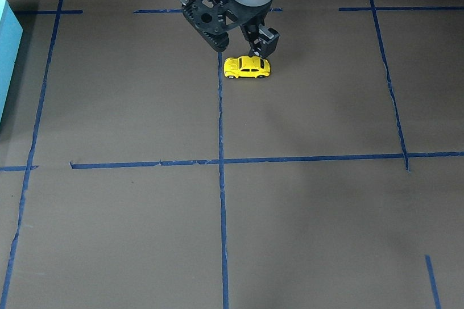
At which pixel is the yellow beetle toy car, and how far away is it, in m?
(240, 66), 0.897 m
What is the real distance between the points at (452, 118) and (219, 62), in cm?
55.1
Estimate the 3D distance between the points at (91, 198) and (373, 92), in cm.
66.0
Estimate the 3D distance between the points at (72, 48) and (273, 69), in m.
0.478
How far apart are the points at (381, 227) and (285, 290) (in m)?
0.231
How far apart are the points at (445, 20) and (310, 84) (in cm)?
41.5
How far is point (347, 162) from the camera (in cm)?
84.8
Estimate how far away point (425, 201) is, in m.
0.815
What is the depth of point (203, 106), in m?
0.882
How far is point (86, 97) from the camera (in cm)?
87.9
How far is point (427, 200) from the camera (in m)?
0.815
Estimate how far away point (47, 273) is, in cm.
73.0
